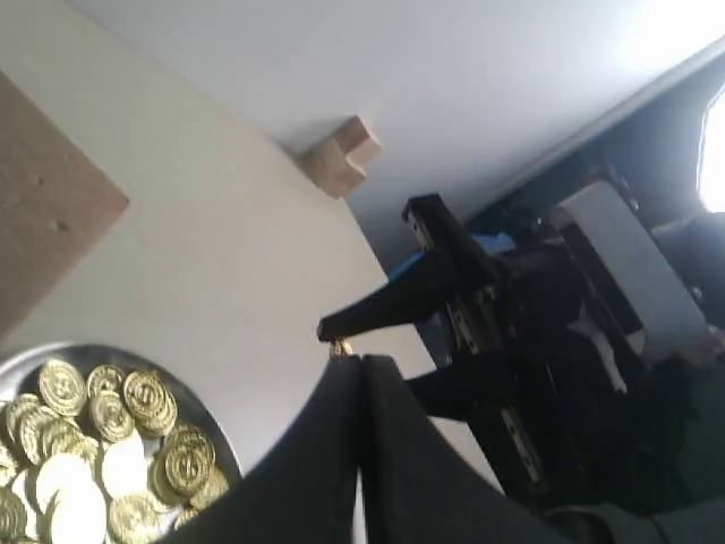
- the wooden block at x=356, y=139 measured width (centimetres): 6.3
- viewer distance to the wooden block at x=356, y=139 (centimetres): 100.8
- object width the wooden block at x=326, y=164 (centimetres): 7.5
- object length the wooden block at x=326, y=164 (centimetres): 10.7
